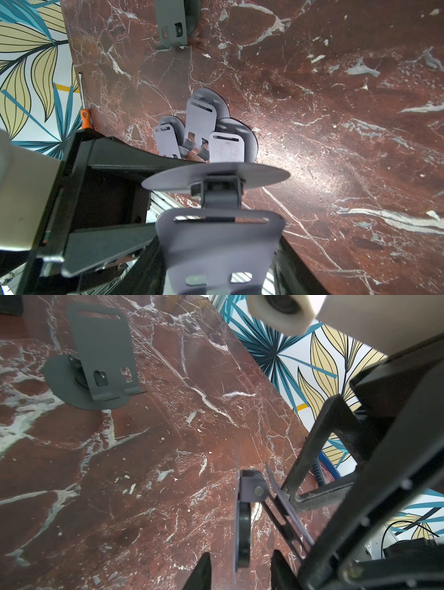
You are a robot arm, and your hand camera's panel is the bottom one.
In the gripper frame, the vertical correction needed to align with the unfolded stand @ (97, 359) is 8.2 centimeters up.
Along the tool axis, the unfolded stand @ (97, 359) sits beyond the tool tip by 15.1 centimeters.
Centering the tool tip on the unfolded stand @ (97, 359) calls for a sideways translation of 15.0 centimeters to the left.
